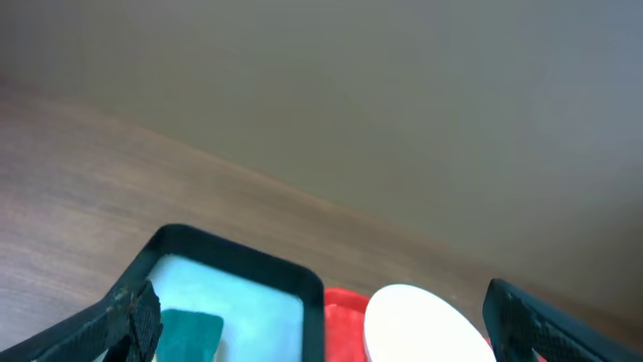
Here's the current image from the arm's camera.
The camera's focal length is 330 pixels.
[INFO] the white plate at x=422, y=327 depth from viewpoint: 41.8 cm
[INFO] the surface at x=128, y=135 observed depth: 55.4 cm
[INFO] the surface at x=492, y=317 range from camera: 9.0 cm
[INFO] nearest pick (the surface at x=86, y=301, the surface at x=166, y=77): the surface at x=86, y=301
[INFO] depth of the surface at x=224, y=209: 49.1 cm
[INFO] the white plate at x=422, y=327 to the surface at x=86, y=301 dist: 37.2 cm
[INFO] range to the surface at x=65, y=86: 56.2 cm
